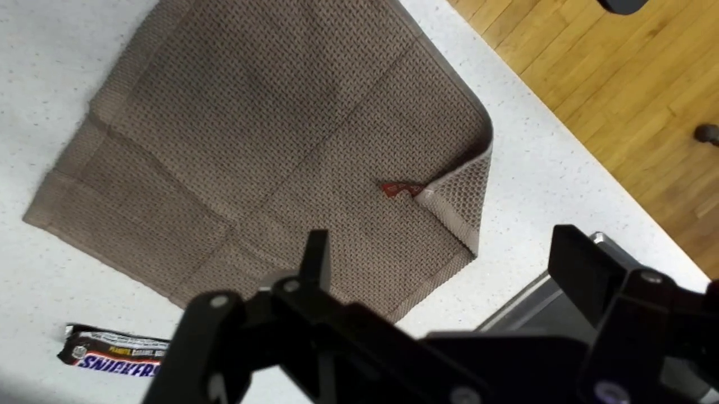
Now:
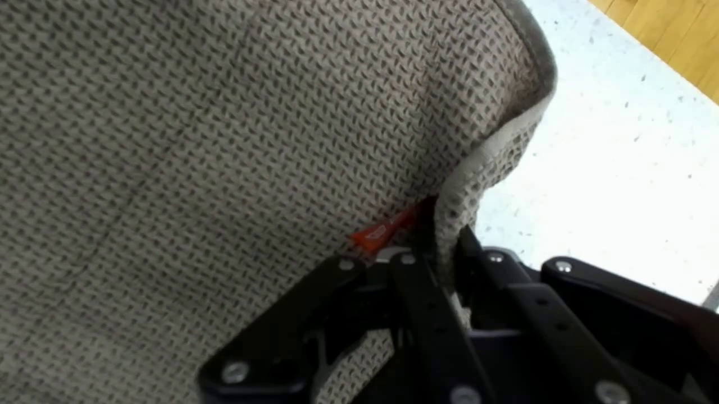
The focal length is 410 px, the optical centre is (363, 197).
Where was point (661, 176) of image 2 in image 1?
[568, 194]
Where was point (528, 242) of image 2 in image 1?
[499, 214]
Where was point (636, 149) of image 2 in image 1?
[559, 182]
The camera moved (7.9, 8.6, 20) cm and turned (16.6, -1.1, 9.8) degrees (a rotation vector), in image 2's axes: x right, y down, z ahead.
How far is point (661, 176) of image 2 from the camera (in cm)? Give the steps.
Same point in image 1: (568, 194)
Lens distortion: small
Without the rotation = (568, 194) rotated by (-16.6, 1.1, -9.8) degrees = (591, 278)
Disparity in y = 278 − 176 = 102 px
Pixels from centre = 278 − 197 = 81 px
Depth = (focal length × move down − pixels from centre × move ahead) ÷ disparity = (410 × 8.6 − 81 × 20) ÷ 102 = (3526 − 1620) ÷ 102 = 1906 ÷ 102 = 18.7 cm
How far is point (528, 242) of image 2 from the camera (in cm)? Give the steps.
Same point in image 1: (499, 214)
Lens distortion: small
Without the rotation = (499, 214) rotated by (-16.6, 1.1, -9.8) degrees = (526, 312)
Disparity in y = 312 − 242 = 70 px
Pixels from centre = 312 − 197 = 115 px
Depth = (focal length × move down − pixels from centre × move ahead) ÷ disparity = (410 × 8.6 − 115 × 20) ÷ 70 = (3526 − 2300) ÷ 70 = 1226 ÷ 70 = 17.5 cm
